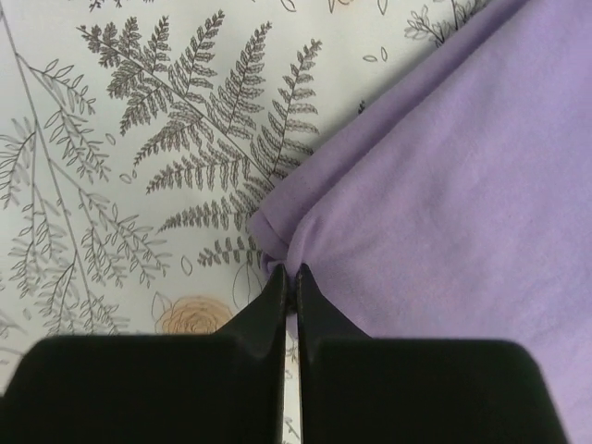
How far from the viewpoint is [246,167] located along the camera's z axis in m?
0.153

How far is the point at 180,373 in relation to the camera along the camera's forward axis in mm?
32

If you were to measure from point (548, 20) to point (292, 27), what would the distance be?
9.2 centimetres

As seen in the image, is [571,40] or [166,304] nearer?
[571,40]

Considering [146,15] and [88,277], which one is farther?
[88,277]

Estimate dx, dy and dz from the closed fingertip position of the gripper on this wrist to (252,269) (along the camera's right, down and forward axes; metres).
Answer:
(-0.019, 0.001, 0.019)

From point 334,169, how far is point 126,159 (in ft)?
0.284

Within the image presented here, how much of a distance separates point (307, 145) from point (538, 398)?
5.10 inches

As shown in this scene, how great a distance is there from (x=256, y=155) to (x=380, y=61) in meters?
0.061

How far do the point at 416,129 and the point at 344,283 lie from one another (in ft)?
0.236

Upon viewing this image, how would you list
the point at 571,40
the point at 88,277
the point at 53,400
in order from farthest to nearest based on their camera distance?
the point at 88,277, the point at 571,40, the point at 53,400

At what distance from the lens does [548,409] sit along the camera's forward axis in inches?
1.18

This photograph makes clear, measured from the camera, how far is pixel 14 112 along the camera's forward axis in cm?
14.5

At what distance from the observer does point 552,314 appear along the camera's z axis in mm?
166

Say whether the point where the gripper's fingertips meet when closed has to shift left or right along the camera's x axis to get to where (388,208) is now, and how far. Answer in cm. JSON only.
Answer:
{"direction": "right", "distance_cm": 4.0}

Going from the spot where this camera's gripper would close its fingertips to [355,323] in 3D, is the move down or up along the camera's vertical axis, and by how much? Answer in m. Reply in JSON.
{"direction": "down", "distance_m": 0.026}

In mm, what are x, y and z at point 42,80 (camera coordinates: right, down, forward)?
(-100, -57, 141)

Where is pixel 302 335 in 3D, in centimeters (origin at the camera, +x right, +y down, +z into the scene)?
(0.1, 2.3, 7.8)

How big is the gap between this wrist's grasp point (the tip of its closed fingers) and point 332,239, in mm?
22

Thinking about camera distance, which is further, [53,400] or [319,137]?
[319,137]

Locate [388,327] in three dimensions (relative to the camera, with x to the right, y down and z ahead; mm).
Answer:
(44, 48, 170)

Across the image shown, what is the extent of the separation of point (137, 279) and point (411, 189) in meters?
0.129

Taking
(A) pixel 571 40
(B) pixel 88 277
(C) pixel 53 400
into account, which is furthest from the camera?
(B) pixel 88 277

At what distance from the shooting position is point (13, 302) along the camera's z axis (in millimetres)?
173

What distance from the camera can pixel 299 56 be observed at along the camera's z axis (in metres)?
0.139

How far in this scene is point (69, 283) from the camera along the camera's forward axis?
0.556 feet

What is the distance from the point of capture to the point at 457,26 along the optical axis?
0.136m
